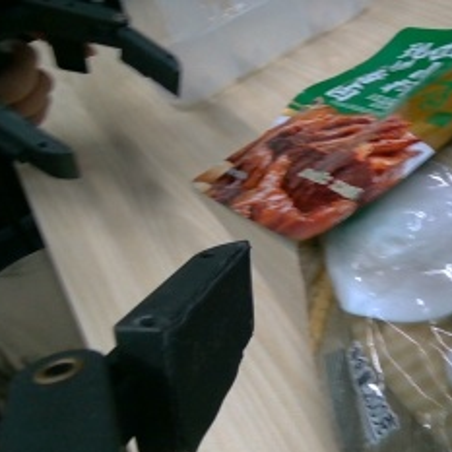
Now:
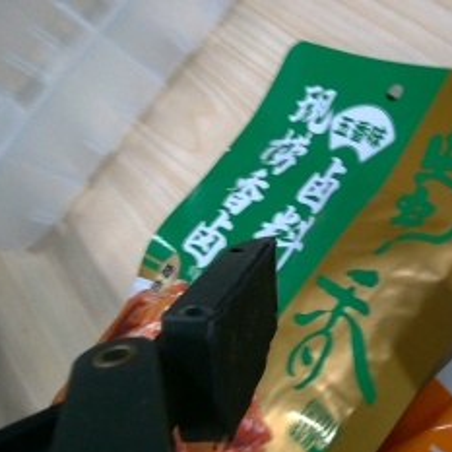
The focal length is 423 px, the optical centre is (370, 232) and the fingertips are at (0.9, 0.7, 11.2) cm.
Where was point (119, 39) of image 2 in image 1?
out of view
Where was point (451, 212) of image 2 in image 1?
out of view
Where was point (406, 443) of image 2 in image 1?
out of view
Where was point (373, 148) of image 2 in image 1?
out of view
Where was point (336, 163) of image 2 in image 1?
[436, 63]
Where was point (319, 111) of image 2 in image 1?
[420, 51]
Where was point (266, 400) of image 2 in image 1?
[407, 116]
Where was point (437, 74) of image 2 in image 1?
out of view
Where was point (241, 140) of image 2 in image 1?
[362, 65]
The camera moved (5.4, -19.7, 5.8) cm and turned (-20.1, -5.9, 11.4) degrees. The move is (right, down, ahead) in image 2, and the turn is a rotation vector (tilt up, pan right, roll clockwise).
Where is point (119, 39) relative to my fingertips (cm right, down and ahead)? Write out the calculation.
In image 1: out of view, so can't triangulate
Depth ≈ 20.9 cm
Right of the camera = (x - centre x) · depth / focal length = (119 - 370) · 20.9 / 423 = -12.4 cm
Down from the camera = (y - centre y) · depth / focal length = (39 - 232) · 20.9 / 423 = -9.5 cm
Offset = (right, down, depth) - fingertips = (-12.4, -9.5, 20.9) - (0.9, 0.7, 11.2) = (-13.3, -10.2, 9.7) cm
Between the fingers? no
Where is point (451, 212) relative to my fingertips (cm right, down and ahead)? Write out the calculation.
In image 1: out of view, so can't triangulate
Depth ≈ 13.1 cm
Right of the camera = (x - centre x) · depth / focal length = (451 - 370) · 13.1 / 423 = 2.5 cm
Down from the camera = (y - centre y) · depth / focal length = (212 - 232) · 13.1 / 423 = -0.6 cm
Offset = (right, down, depth) - fingertips = (2.5, -0.6, 13.1) - (0.9, 0.7, 11.2) = (1.6, -1.3, 1.9) cm
Between the fingers? no
